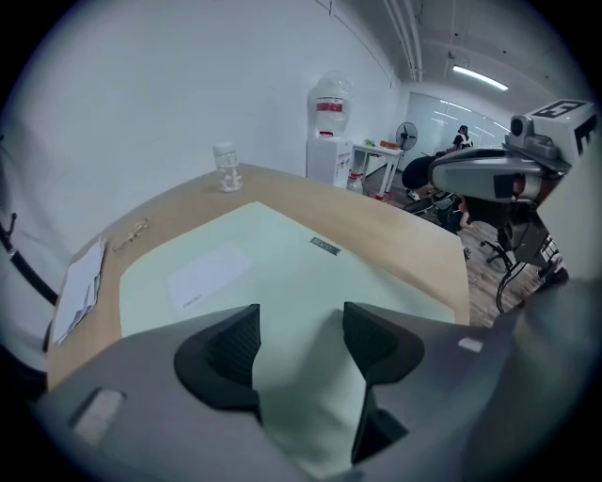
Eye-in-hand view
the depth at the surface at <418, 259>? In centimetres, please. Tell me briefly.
About 21.2 centimetres.

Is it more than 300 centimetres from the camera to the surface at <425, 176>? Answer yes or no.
No

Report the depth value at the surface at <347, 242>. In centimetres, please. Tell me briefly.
24.4 centimetres, roughly.

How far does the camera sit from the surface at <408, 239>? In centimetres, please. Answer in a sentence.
The camera is 25.1 centimetres from the surface at <408, 239>.

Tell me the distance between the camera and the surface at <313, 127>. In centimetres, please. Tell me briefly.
Somewhere near 95.1 centimetres.

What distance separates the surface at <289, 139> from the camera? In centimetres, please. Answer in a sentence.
It's roughly 88.9 centimetres from the lens.

